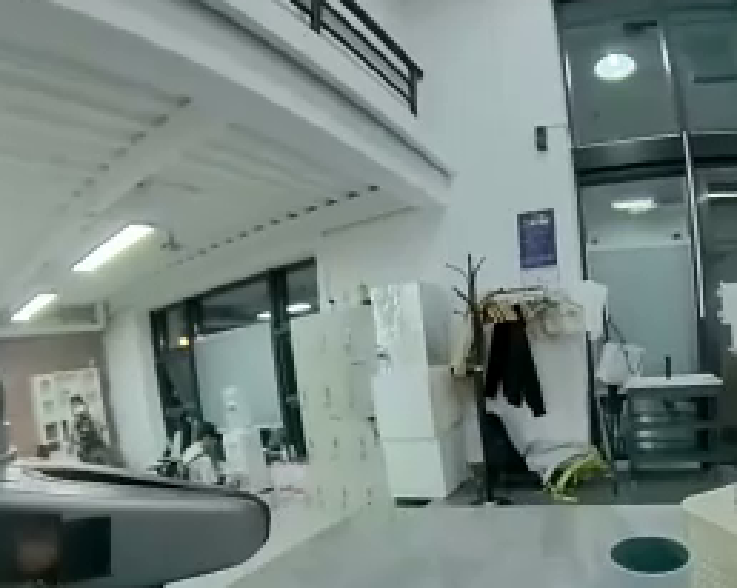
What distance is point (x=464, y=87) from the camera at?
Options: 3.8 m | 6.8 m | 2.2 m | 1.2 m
3.8 m
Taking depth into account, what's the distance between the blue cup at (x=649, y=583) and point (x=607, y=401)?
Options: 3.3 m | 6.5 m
3.3 m
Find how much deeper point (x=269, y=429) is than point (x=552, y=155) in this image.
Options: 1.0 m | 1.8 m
1.8 m
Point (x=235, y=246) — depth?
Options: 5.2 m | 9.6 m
5.2 m
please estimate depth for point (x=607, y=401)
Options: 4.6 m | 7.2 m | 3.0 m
3.0 m
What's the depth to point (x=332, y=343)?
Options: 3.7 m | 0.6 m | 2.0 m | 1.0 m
3.7 m
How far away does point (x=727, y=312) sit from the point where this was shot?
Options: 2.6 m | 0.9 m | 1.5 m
2.6 m
